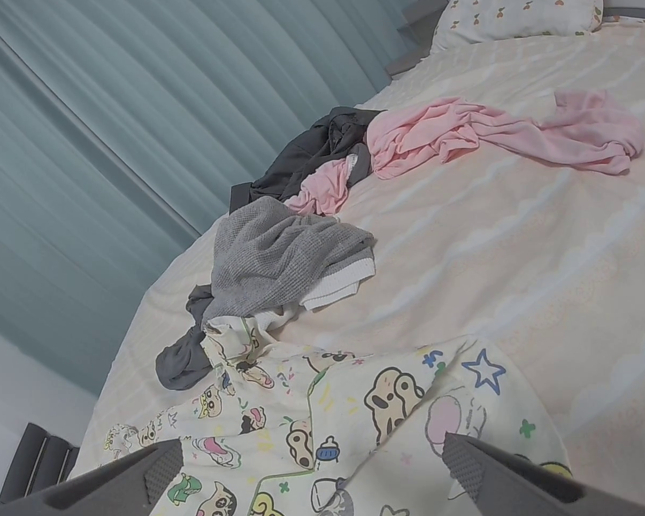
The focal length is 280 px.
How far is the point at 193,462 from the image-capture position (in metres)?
0.211

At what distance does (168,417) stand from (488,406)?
1.207 ft

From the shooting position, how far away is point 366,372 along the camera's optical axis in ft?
0.556

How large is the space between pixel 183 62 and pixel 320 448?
150.8 cm

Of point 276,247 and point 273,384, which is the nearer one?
point 273,384

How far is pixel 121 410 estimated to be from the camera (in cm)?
44.2

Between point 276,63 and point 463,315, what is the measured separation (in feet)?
4.640

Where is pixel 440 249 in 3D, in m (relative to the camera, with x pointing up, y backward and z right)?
(0.009, -0.246, 0.108)

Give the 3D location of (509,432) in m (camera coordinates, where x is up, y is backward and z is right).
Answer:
(-0.088, -0.113, 0.103)

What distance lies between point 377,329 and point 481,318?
0.276 ft

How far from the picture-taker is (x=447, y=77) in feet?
2.084

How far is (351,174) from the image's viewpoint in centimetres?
47.3

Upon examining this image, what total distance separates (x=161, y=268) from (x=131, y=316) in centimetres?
43.1

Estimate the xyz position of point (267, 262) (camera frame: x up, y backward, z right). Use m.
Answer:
(-0.005, -0.304, -0.061)

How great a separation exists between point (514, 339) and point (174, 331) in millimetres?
582

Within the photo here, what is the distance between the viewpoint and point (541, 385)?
0.121 m

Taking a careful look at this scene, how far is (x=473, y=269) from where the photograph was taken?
0.680 ft

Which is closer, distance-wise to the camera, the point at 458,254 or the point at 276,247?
the point at 458,254

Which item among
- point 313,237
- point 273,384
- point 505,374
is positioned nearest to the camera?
point 505,374

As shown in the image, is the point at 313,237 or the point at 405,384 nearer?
the point at 405,384

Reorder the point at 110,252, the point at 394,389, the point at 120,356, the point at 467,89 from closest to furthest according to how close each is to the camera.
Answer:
the point at 394,389, the point at 467,89, the point at 120,356, the point at 110,252

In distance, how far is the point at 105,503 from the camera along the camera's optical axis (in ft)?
0.119

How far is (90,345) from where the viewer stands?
1.455m
